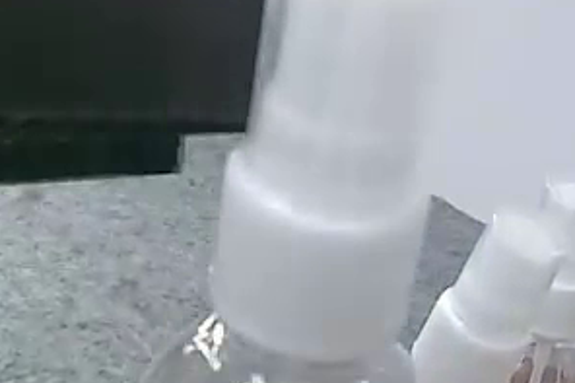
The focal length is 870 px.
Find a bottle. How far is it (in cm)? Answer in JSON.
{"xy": [471, 348], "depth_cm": 18.9}
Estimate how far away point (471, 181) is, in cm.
51.4
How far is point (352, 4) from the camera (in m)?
0.083
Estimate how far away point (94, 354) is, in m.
0.348
